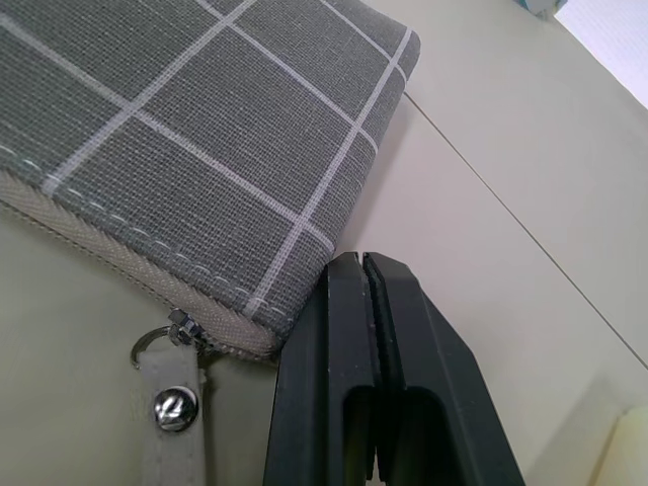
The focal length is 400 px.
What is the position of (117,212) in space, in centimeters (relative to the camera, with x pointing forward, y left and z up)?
(7.0, 3.6, 0.5)

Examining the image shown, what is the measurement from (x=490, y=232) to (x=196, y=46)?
131 mm

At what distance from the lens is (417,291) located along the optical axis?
0.242 ft

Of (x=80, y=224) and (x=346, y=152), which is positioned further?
(x=346, y=152)

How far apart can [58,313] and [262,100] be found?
63 mm

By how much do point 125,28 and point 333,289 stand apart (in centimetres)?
7.1

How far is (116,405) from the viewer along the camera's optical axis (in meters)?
0.075

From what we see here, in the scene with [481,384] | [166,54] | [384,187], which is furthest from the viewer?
[384,187]

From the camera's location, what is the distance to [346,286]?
75mm

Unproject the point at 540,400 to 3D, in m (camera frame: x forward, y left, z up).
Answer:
(0.125, -0.070, -0.050)

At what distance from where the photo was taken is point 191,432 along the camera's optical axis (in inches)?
2.94

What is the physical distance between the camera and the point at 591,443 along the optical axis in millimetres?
127

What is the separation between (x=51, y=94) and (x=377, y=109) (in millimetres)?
83

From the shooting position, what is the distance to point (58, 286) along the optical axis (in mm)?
78

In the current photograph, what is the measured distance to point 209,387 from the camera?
8.3 cm

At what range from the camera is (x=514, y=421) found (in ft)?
0.381

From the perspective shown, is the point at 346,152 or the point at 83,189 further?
the point at 346,152

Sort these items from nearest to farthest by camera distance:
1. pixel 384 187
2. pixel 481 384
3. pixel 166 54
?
1. pixel 481 384
2. pixel 166 54
3. pixel 384 187

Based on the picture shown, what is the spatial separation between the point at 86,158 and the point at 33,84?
17 mm

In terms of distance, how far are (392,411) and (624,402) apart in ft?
0.450

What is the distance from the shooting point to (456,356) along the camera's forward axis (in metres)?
0.064

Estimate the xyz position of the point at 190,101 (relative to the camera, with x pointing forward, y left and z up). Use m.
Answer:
(0.085, 0.027, 0.030)

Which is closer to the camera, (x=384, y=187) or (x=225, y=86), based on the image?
(x=225, y=86)
